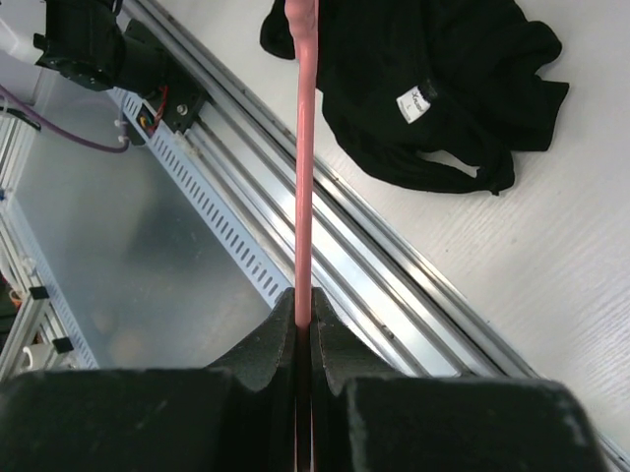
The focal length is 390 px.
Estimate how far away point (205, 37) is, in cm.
46.8
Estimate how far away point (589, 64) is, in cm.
26.1
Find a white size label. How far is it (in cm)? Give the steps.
Location: (411, 103)
Endpoints: (405, 93), (421, 116)
Size in the image = sqrt((421 - 405)^2 + (116 - 93)^2) = 28 px
Real size: about 2.0 cm
Distance = focal length * real size / size in the image = 390 * 2.0 / 28 = 27.9 cm
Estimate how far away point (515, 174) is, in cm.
28.9
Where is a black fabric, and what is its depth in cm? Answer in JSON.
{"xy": [473, 54], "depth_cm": 25.7}
